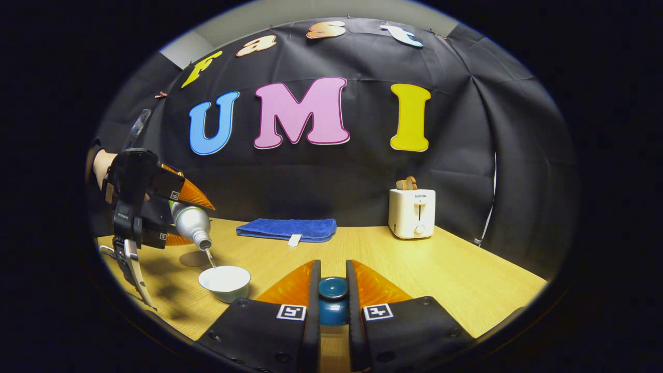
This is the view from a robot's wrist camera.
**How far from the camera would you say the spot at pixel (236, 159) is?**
64.8cm.

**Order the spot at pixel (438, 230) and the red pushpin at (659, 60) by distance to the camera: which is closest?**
Can't see any red pushpin.

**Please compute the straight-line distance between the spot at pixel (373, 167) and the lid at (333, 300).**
58.7cm.

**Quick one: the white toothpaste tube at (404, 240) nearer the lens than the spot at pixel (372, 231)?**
Not in frame.

